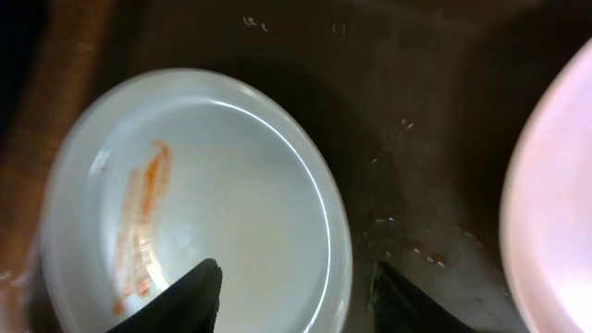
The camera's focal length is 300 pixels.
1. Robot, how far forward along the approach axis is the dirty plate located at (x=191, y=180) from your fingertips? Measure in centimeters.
about 9.0cm
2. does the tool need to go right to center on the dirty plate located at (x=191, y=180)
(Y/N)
N
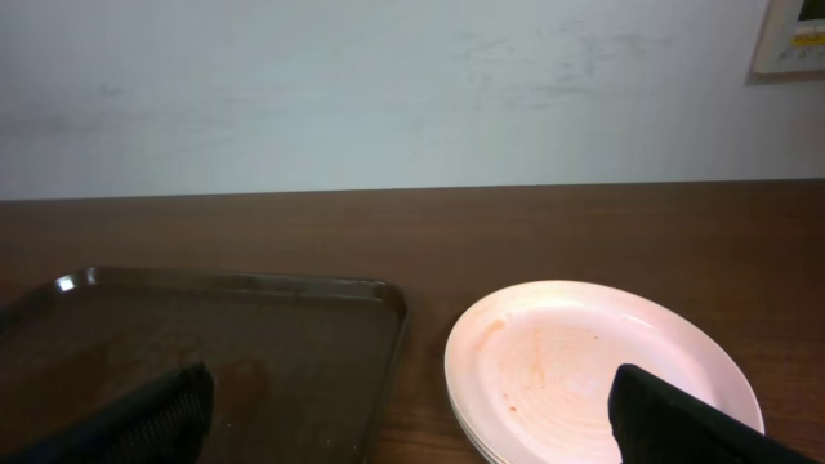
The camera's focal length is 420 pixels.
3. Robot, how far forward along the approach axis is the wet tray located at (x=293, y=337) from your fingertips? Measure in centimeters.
about 22.0cm
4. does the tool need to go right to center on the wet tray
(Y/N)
N
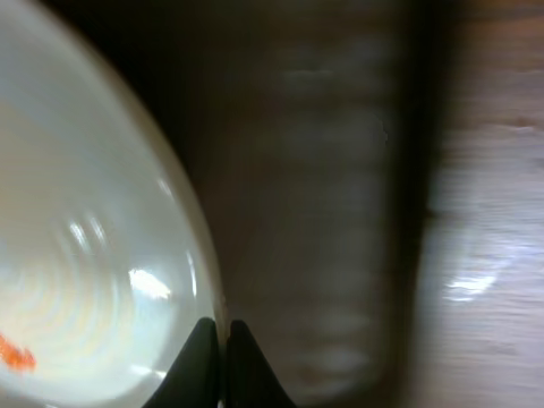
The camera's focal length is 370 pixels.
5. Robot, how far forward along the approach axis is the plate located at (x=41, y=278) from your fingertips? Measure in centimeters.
about 3.5cm
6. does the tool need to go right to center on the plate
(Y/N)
N
